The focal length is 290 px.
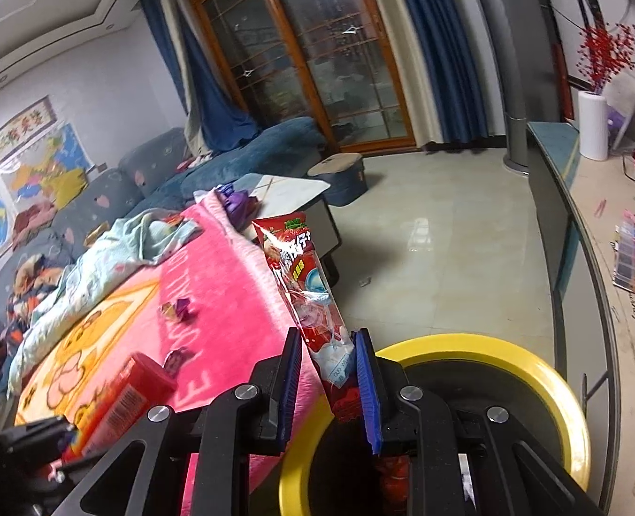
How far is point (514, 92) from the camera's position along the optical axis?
42.72 inches

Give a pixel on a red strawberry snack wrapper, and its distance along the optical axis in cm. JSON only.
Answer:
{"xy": [302, 278], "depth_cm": 12.8}

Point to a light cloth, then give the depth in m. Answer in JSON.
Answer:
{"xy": [110, 259], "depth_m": 0.591}

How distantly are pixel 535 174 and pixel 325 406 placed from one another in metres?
1.062

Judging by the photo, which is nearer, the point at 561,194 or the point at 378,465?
the point at 378,465

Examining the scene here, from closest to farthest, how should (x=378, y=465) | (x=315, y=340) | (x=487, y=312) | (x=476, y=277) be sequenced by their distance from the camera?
(x=315, y=340), (x=378, y=465), (x=487, y=312), (x=476, y=277)

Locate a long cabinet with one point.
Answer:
(612, 259)

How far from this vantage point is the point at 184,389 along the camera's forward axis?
265 mm

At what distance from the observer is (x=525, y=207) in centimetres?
110.3

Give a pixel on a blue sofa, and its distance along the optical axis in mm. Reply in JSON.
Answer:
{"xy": [256, 146], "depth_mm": 1878}

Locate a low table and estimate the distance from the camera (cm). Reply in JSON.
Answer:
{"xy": [293, 193], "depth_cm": 97.9}

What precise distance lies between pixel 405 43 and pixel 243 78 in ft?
5.510

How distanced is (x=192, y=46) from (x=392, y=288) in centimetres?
278.3

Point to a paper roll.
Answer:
[592,125]

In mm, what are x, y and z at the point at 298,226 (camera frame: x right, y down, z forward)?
(-9, -16, 142)

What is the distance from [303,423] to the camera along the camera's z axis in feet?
0.734

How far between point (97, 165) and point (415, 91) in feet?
10.128

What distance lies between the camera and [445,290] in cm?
94.8

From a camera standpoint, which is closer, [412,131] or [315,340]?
[315,340]

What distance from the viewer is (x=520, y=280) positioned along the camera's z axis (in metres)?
0.837

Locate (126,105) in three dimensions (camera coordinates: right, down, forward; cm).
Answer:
(-224.5, -178.9, 245.7)

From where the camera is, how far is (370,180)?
1884 mm

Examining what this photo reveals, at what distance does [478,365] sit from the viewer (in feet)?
0.779
